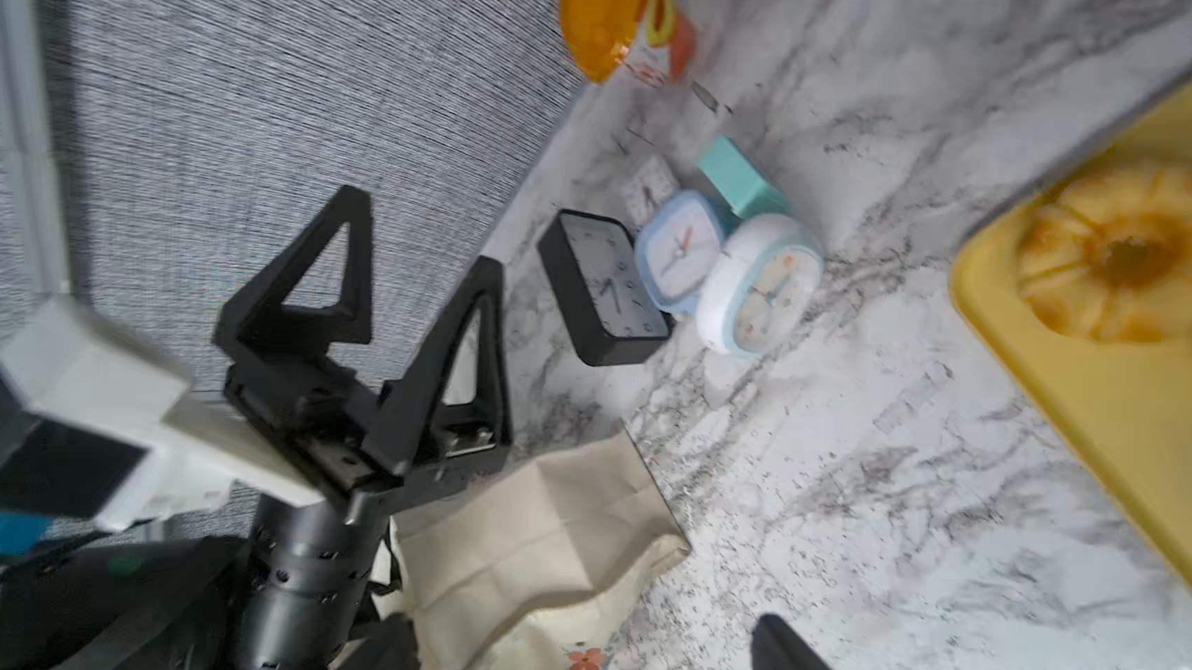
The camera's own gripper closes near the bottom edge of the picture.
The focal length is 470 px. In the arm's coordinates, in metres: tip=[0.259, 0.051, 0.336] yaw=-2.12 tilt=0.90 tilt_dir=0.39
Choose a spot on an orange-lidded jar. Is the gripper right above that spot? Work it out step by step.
Orange-lidded jar: at (601, 19)
Going straight down, the gripper lands at: (926, 466)
Error right in the image ~ -0.202 m
Error up in the image ~ 0.340 m
Image right, in the arm's axes = (cos(yaw), sin(yaw)) = (cos(-2.12), sin(-2.12)) = (-0.522, -0.853)
Image up, in the arm's axes = (-sin(yaw), cos(yaw)) = (0.853, -0.522)
Move = error right * image right + error up * image up = -0.202 * (-0.522, -0.853) + 0.340 * (0.853, -0.522) = (0.395, -0.005) m
Target = tip + move = (0.259, 0.051) + (0.395, -0.005) = (0.654, 0.046) m
Length of the move = sqrt(0.395**2 + (-0.005)**2) = 0.395 m
Lined up (within 0.02 m)? 0.395 >= 0.02, so no
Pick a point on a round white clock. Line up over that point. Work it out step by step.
Round white clock: at (758, 288)
Going straight down, the gripper lands at: (926, 466)
Error right in the image ~ -0.091 m
Error up in the image ~ 0.120 m
Image right, in the arm's axes = (cos(yaw), sin(yaw)) = (cos(-2.12), sin(-2.12)) = (-0.522, -0.853)
Image up, in the arm's axes = (-sin(yaw), cos(yaw)) = (0.853, -0.522)
Move = error right * image right + error up * image up = -0.091 * (-0.522, -0.853) + 0.120 * (0.853, -0.522) = (0.150, 0.015) m
Target = tip + move = (0.259, 0.051) + (0.150, 0.015) = (0.409, 0.066) m
Length of the move = sqrt(0.150**2 + 0.015**2) = 0.151 m
Already lined up (within 0.02 m)? 0.151 >= 0.02, so no
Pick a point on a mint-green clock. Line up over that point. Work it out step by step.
Mint-green clock: at (738, 179)
Going straight down, the gripper lands at: (926, 466)
Error right in the image ~ -0.109 m
Error up in the image ~ 0.203 m
Image right, in the arm's axes = (cos(yaw), sin(yaw)) = (cos(-2.12), sin(-2.12)) = (-0.522, -0.853)
Image up, in the arm's axes = (-sin(yaw), cos(yaw)) = (0.853, -0.522)
Move = error right * image right + error up * image up = -0.109 * (-0.522, -0.853) + 0.203 * (0.853, -0.522) = (0.230, -0.013) m
Target = tip + move = (0.259, 0.051) + (0.230, -0.013) = (0.489, 0.038) m
Length of the move = sqrt(0.230**2 + (-0.013)**2) = 0.230 m
Already lined up (within 0.02 m)? 0.230 >= 0.02, so no
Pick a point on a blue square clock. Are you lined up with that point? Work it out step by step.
Blue square clock: at (680, 257)
Going straight down, the gripper lands at: (926, 466)
Error right in the image ~ -0.180 m
Error up in the image ~ 0.163 m
Image right, in the arm's axes = (cos(yaw), sin(yaw)) = (cos(-2.12), sin(-2.12)) = (-0.522, -0.853)
Image up, in the arm's axes = (-sin(yaw), cos(yaw)) = (0.853, -0.522)
Move = error right * image right + error up * image up = -0.180 * (-0.522, -0.853) + 0.163 * (0.853, -0.522) = (0.233, 0.068) m
Target = tip + move = (0.259, 0.051) + (0.233, 0.068) = (0.492, 0.119) m
Length of the move = sqrt(0.233**2 + 0.068**2) = 0.243 m
Lined up (within 0.02 m)? 0.243 >= 0.02, so no
